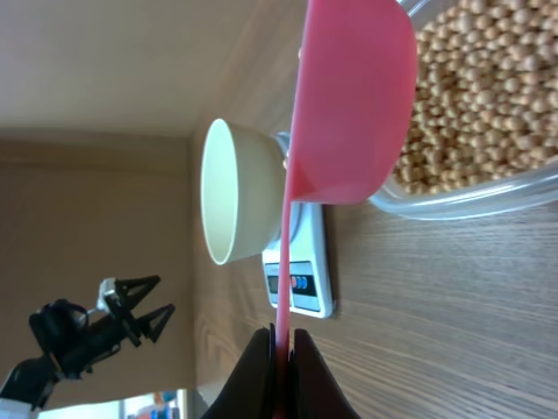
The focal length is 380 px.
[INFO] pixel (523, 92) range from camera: 6.9 inches.
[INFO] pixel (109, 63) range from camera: 30.5 inches.
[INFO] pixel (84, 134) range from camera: 44.8 inches.
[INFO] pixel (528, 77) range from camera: 6.8 inches.
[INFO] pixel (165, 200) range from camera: 47.3 inches.
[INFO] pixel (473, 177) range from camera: 7.4 inches.
